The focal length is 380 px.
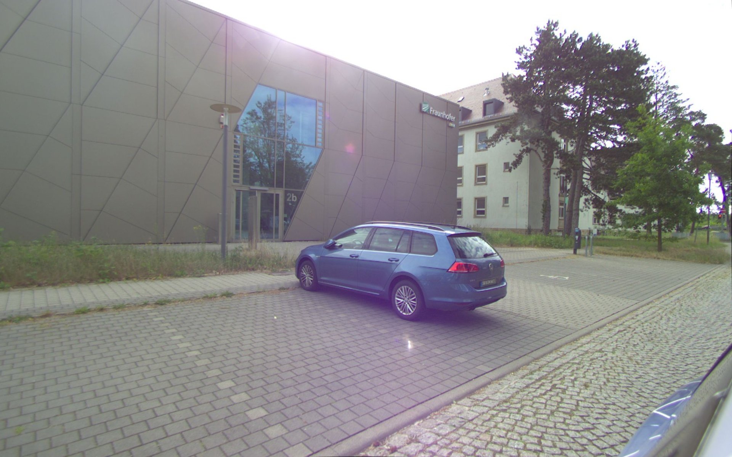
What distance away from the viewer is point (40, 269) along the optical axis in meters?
7.34

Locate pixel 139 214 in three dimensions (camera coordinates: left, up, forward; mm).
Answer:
(8690, 341, 14838)

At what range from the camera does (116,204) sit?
14.4 m

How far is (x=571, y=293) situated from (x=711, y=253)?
49.5 feet

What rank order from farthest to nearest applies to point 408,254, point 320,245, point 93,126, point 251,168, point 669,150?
point 251,168, point 669,150, point 93,126, point 320,245, point 408,254

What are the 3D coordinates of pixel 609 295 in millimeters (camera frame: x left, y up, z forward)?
(-5563, -1540, 8498)

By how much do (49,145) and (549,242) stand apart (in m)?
25.2

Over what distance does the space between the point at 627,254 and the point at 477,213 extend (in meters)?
21.7

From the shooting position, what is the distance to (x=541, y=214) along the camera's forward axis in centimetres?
3821

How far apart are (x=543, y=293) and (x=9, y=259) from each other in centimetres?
1080

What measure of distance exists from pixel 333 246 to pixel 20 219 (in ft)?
39.5

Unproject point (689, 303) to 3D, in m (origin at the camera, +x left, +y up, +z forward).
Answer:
(-6.69, -1.56, 7.70)

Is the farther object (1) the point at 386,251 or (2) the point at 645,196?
(2) the point at 645,196

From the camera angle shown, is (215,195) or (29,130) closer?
(29,130)

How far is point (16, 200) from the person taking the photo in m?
12.5

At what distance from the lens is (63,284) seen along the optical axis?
23.7 feet

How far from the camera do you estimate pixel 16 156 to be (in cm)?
1252

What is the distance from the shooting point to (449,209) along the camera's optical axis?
1108 inches

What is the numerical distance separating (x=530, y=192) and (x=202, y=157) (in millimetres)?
30852

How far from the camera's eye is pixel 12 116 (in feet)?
40.8

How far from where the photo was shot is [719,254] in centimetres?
1789

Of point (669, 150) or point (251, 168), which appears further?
point (251, 168)

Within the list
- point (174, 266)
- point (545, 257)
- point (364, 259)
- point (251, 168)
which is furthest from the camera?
point (251, 168)
